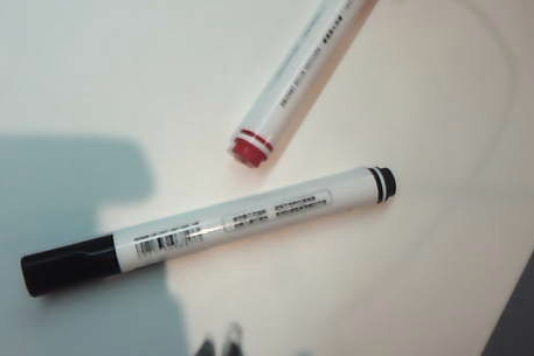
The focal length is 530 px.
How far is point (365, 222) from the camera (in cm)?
22.6
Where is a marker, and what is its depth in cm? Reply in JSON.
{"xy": [258, 131], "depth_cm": 20.7}
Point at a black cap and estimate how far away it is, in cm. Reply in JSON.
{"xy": [48, 271], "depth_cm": 18.4}
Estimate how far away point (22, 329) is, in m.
0.193
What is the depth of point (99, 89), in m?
0.209
